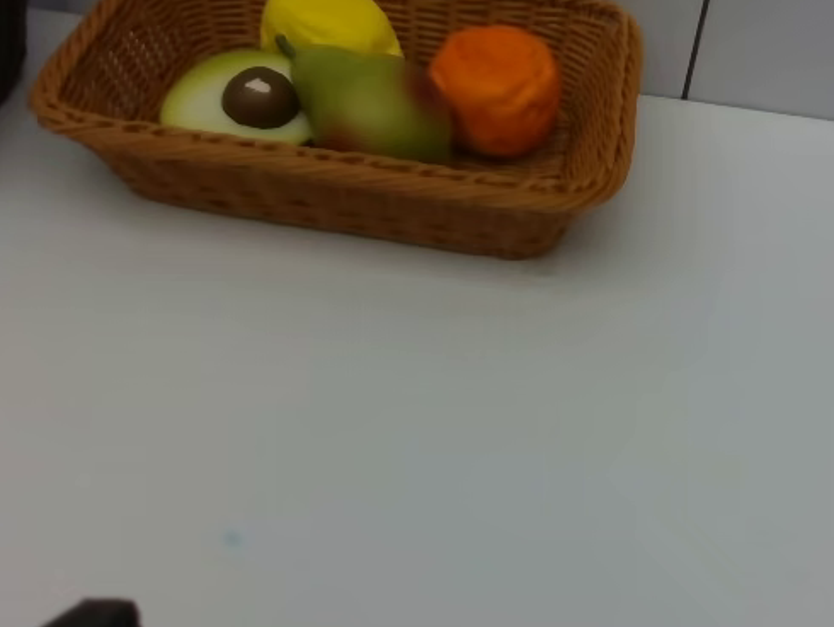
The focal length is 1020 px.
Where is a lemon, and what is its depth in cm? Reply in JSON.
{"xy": [314, 12], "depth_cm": 56.0}
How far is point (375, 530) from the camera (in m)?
0.432
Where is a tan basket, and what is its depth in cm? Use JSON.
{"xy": [159, 21], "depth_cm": 59.8}
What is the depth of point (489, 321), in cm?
52.1
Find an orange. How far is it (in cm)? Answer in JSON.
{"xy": [496, 72], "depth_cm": 55.0}
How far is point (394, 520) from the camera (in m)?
0.436
